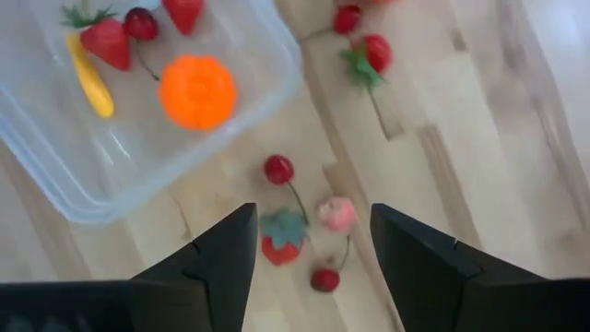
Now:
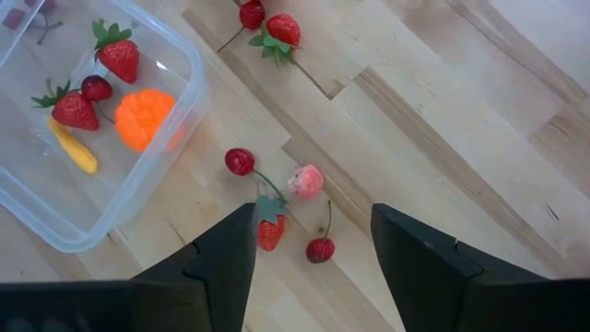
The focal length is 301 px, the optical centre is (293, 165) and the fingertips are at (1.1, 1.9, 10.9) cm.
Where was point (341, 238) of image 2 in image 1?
[347, 275]
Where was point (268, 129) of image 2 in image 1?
[316, 144]
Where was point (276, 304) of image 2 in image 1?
[261, 314]
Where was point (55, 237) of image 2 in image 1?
[62, 198]
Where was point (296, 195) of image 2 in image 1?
[324, 224]
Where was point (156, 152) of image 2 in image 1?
[210, 148]
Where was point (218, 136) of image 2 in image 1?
[263, 133]
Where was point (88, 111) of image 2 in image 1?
[125, 47]
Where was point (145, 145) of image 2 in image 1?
[188, 121]
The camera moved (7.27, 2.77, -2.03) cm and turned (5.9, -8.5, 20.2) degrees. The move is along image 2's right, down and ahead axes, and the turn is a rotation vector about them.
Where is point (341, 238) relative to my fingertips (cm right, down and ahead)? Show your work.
In image 1: (347, 275)
Lens distortion: small
With the camera's turn undone = (347, 275) rotated by (-5.9, 8.5, -20.2) degrees = (442, 281)
Parallax in x = 442 − 341 = 101 px
Pixels from centre = 442 − 293 = 149 px
Depth = (focal length × move right − pixels from centre × move ahead) / parallax = (301 × 7.27 − 149 × (-2.03)) / 101 = (2188.27 − (-302.47)) / 101 = 2490.74 / 101 = 24.7 cm
Right of the camera = (x − centre x) × depth / focal length = (341 − 293) × 24.7 / 301 = 3.9 cm
Down from the camera = (y − centre y) × depth / focal length = (238 − 165) × 24.7 / 301 = 6.0 cm
From the fingertips = (right, down, depth) − fingertips = (3.9, 6.0, 24.7) − (1.1, 1.9, 10.9) = (2.8, 4.1, 13.8) cm
Would the fingertips close on that exact spot? no
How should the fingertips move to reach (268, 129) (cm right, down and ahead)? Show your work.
In image 1: (316, 144)
Lens distortion: small
With the camera's turn undone = (316, 144) rotated by (-5.9, 8.5, -20.2) degrees = (357, 160)
Parallax in x = 357 − 268 = 89 px
Pixels from centre = 357 − 293 = 64 px
Depth = (focal length × move right − pixels from centre × move ahead) / parallax = (301 × 7.27 − 64 × (-2.03)) / 89 = (2188.27 − (-129.92)) / 89 = 2318.19 / 89 = 26.0 cm
Right of the camera = (x − centre x) × depth / focal length = (268 − 293) × 26.0 / 301 = -2.2 cm
Down from the camera = (y − centre y) × depth / focal length = (129 − 165) × 26.0 / 301 = -3.1 cm
From the fingertips = (right, down, depth) − fingertips = (-2.2, -3.1, 26.0) − (1.1, 1.9, 10.9) = (-3.3, -5.0, 15.1) cm
Would the fingertips close on that exact spot? no
